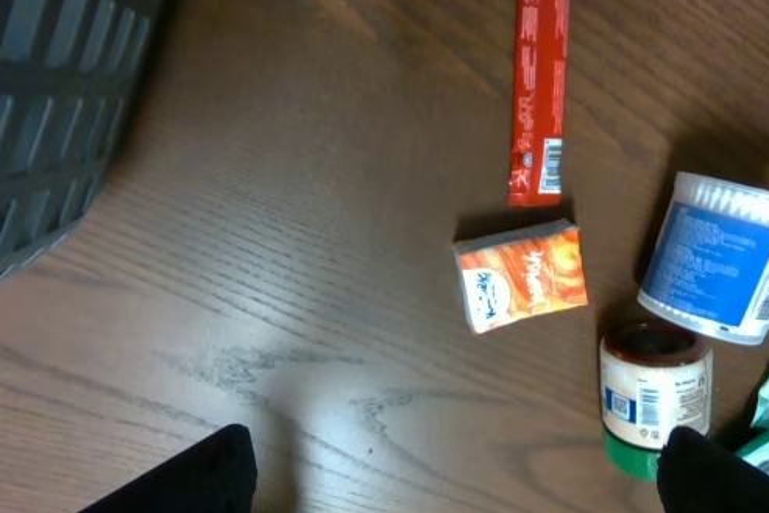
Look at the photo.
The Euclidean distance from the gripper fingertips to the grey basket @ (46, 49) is seventeen centimetres.
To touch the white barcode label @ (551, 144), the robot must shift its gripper six centimetres right, one centimetre up and twenty-three centimetres forward.
